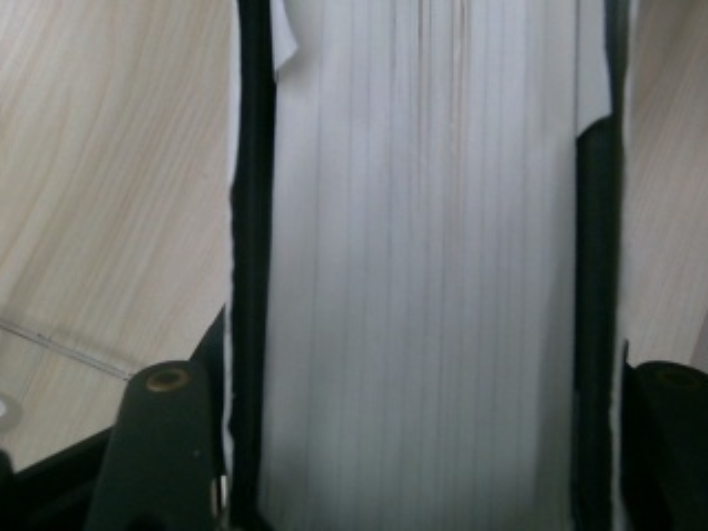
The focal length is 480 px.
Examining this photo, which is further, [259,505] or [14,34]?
[14,34]

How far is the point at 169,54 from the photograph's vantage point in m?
0.276

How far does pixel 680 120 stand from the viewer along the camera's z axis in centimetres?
26.6

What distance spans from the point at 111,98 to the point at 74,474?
0.862 ft

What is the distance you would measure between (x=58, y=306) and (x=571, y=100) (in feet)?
0.923

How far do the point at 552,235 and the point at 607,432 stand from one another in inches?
1.14

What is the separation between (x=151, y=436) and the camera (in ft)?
0.203

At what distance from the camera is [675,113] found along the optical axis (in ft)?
0.874

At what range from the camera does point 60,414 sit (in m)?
0.258

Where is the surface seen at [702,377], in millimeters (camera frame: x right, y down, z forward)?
(53, 17, 73)

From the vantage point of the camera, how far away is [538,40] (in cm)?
6.7

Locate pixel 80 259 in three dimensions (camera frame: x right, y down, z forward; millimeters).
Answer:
(-153, -3, 266)

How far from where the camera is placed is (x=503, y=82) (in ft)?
0.220

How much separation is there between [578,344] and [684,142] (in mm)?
260

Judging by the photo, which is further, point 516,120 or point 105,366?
point 105,366

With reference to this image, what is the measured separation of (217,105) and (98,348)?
0.497 ft

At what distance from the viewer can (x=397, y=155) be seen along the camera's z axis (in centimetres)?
6.8

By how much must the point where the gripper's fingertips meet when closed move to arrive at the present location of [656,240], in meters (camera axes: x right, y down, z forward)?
(0.156, -0.021, 0.147)

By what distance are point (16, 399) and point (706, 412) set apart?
309 millimetres

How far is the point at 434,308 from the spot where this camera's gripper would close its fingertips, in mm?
46

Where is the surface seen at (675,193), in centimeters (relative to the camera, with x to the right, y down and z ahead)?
(17.6, -3.9, 26.3)

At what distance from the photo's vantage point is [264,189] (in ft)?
0.226

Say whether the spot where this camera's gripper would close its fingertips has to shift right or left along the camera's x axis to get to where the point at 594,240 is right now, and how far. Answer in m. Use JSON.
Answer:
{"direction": "right", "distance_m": 0.025}

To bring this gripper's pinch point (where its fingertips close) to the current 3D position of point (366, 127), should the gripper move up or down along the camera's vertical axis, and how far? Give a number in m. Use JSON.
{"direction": "up", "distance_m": 0.027}

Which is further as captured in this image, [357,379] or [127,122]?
[127,122]
